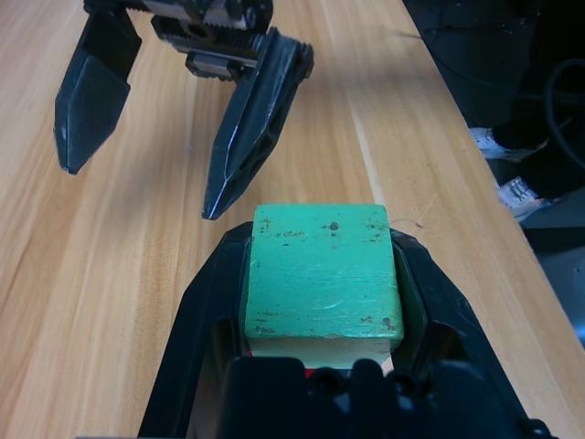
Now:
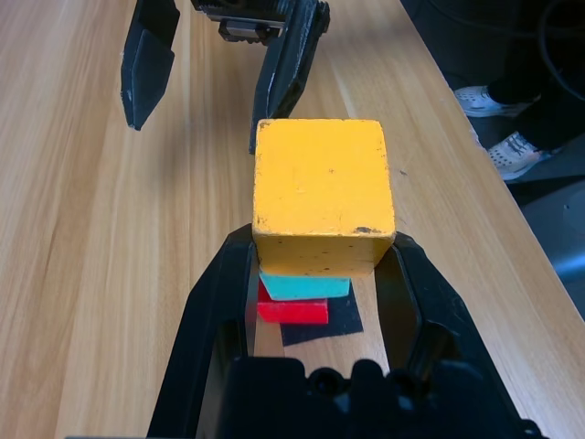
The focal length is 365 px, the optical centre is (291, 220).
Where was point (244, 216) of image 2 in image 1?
hidden
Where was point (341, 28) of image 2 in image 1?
[359, 61]
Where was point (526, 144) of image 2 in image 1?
[528, 191]
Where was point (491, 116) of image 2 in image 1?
[494, 159]
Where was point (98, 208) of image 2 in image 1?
[77, 230]
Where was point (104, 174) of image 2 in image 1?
[90, 192]
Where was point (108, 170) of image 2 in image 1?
[94, 189]
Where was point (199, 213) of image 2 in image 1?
[189, 249]
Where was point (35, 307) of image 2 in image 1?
out of view
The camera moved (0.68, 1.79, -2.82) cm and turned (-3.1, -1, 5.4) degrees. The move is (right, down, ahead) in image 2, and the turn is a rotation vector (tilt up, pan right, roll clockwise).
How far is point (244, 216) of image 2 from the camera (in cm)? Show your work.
Same point in image 1: hidden, so can't triangulate
Estimated depth ≈ 27.7 cm
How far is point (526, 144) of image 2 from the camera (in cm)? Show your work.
Same point in image 1: (528, 191)
Lens distortion: small
Corrected for the turn = (528, 191) rotated by (3.1, 1, -5.4) degrees = (534, 148)
Disparity in x = 534 - 526 = 8 px, too small to triangulate
Estimated depth ≈ 110.8 cm
